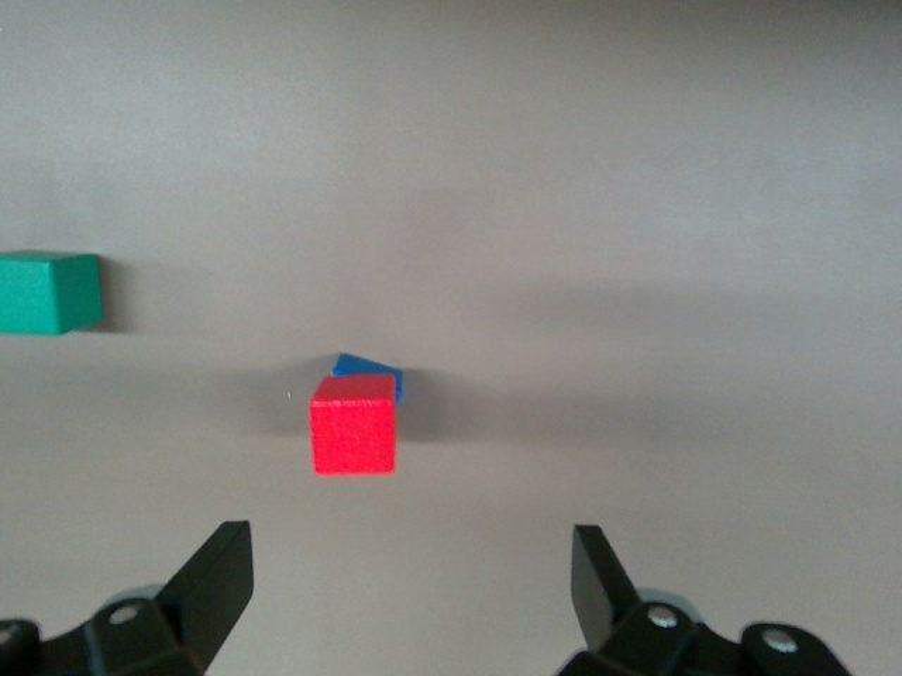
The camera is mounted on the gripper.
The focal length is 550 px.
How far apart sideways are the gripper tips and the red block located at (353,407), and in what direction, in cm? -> left: 5 cm
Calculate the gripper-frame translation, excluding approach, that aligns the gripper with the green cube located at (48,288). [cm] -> left: 24 cm and up: 7 cm
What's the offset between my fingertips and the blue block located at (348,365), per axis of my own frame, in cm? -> left: 6 cm, up: 1 cm and forward: 24 cm
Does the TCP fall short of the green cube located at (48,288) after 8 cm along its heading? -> yes
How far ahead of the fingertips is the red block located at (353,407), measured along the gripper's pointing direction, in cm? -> 17 cm
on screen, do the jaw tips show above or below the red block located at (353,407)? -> below
